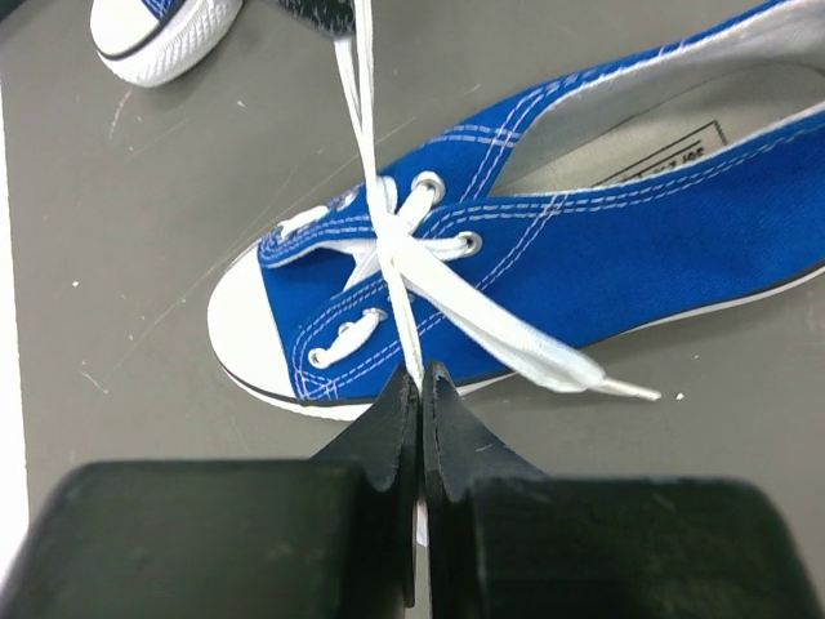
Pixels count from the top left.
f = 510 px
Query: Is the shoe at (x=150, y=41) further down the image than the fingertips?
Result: No
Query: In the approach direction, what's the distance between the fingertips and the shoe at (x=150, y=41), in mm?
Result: 210 millimetres
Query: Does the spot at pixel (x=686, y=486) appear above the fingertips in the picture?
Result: No
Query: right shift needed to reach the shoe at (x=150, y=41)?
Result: No
